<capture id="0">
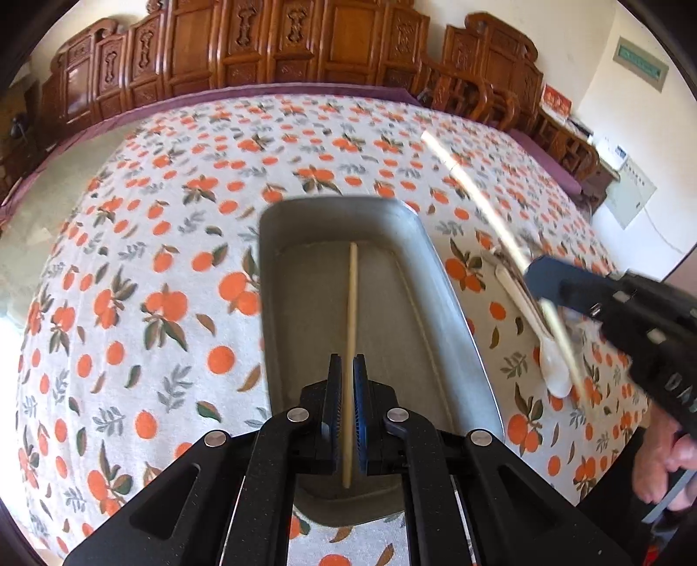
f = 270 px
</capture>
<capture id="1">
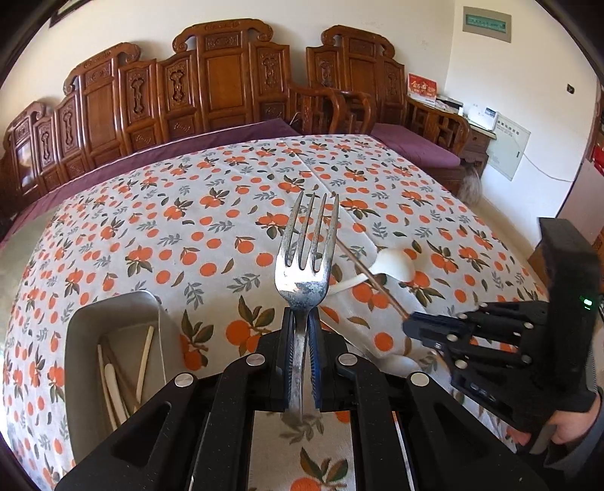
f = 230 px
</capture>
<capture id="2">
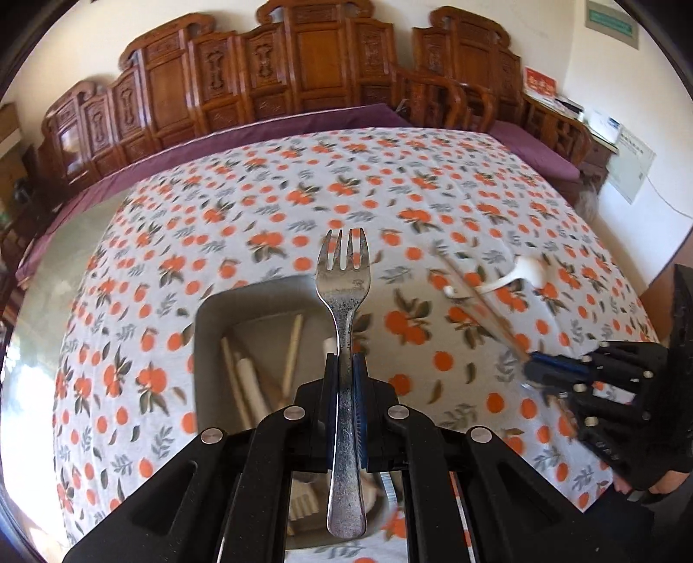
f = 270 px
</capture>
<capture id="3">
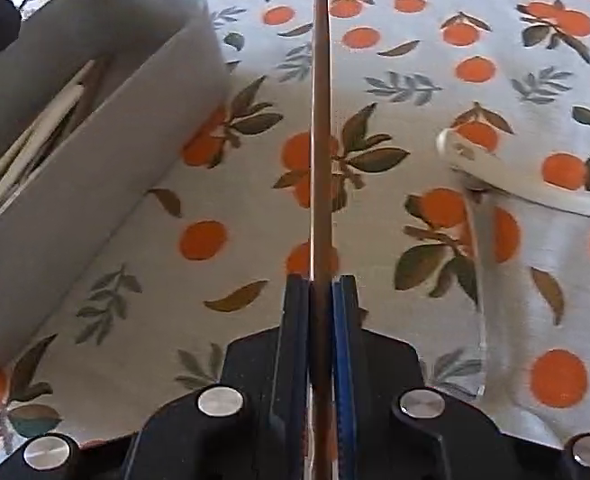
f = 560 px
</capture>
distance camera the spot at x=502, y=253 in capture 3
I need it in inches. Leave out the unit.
7.9
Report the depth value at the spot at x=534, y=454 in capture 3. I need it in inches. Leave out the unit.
2.9
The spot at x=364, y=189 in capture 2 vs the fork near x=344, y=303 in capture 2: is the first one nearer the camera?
No.
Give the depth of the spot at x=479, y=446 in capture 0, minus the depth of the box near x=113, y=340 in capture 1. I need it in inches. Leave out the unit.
-4.8
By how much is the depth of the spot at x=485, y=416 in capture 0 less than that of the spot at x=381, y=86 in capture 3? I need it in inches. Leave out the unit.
5.3
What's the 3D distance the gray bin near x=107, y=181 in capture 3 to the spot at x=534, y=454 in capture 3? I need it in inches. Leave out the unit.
7.9
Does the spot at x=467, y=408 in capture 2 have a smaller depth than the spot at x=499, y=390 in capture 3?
No.
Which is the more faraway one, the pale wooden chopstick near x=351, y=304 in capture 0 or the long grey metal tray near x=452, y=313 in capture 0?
pale wooden chopstick
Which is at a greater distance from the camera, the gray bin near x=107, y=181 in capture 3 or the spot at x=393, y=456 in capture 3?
gray bin near x=107, y=181 in capture 3
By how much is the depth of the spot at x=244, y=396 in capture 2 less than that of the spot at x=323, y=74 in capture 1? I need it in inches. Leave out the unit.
31.5
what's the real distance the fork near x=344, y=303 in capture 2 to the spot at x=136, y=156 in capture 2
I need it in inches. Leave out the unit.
57.5
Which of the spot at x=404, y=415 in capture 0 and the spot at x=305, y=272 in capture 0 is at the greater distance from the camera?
spot at x=305, y=272 in capture 0
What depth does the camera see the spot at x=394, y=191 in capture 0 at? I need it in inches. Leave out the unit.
12.0
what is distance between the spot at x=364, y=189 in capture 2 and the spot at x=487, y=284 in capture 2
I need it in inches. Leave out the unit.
9.2
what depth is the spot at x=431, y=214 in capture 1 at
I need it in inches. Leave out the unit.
14.7
